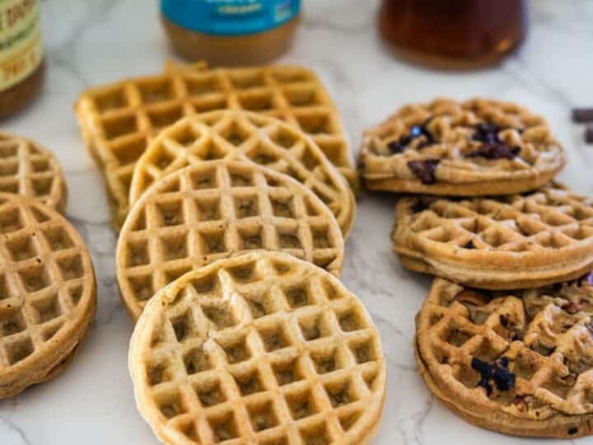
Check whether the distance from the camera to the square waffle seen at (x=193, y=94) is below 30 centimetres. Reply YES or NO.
NO
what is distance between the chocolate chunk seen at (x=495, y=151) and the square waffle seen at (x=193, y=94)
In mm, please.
approx. 157 millimetres
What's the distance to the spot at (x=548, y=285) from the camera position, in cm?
approx. 62.5 centimetres
